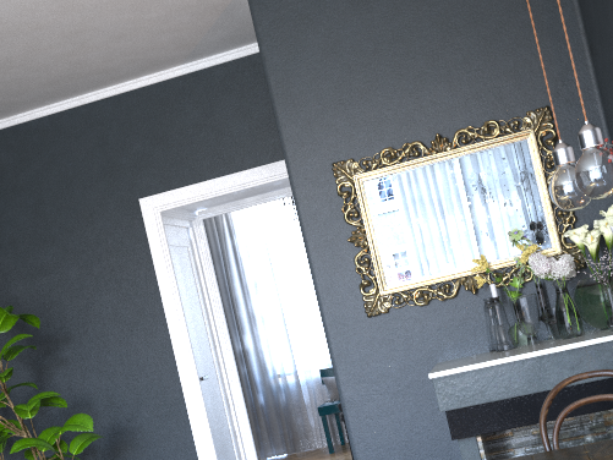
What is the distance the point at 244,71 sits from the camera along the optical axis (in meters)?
6.65

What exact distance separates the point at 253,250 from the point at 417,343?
20.0ft

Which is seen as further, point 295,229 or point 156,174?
point 295,229

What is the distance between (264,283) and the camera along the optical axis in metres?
11.2

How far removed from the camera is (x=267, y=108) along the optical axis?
6612mm

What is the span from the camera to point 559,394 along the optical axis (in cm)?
456

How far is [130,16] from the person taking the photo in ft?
18.1

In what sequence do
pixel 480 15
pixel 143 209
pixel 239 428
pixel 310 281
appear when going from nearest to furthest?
pixel 480 15 → pixel 143 209 → pixel 239 428 → pixel 310 281

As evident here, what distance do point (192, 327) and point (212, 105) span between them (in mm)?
1457

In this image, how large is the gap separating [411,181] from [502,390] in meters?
1.18

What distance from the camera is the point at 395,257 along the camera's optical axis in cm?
527

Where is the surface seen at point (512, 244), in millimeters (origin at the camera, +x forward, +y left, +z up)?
(5181, -961, -71)

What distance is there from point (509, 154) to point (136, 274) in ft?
8.51

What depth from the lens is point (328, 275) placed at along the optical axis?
5353mm

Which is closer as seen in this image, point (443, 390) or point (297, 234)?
point (443, 390)

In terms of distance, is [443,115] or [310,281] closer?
[443,115]

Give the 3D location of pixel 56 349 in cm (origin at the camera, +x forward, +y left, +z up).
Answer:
(680, 159, -76)

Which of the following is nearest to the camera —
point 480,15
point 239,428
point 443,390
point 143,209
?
point 443,390

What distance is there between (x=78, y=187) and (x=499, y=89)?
284 cm

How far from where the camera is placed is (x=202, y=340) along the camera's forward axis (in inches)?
284

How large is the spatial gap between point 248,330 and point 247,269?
637 mm

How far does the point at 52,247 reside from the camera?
683 cm

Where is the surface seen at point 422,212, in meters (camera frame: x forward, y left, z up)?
(5.26, -0.55, 0.08)
